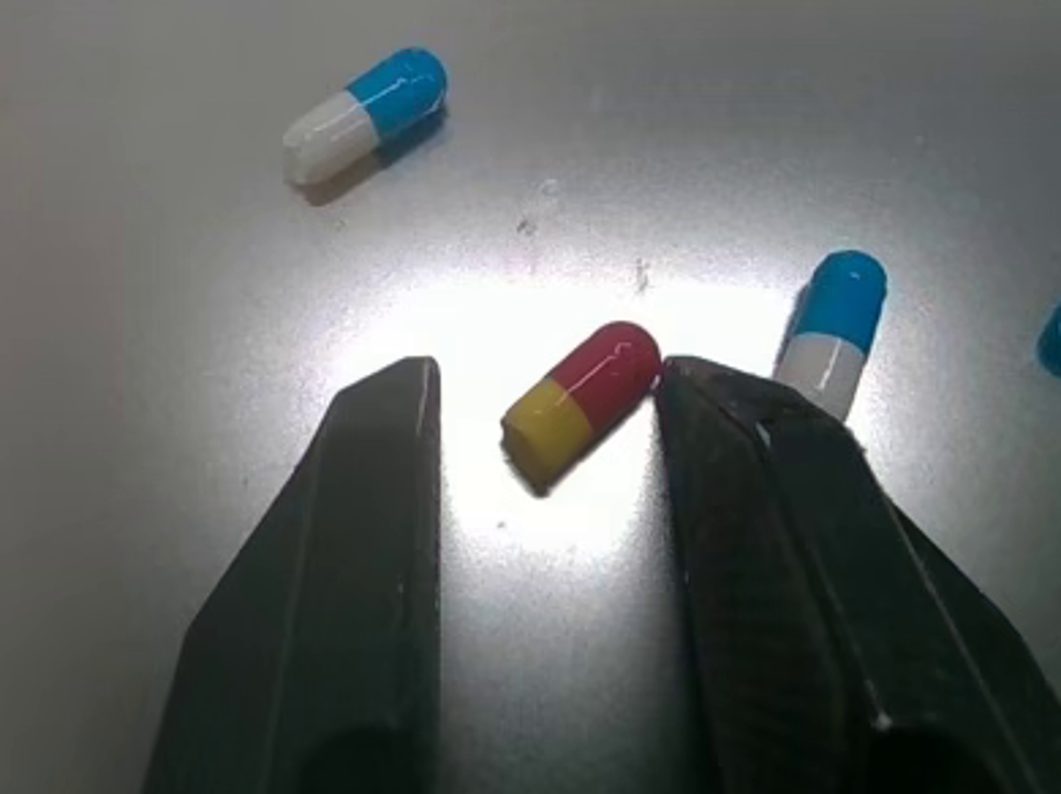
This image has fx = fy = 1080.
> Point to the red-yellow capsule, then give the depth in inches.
[580, 401], 3.9 inches
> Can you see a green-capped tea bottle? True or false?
False
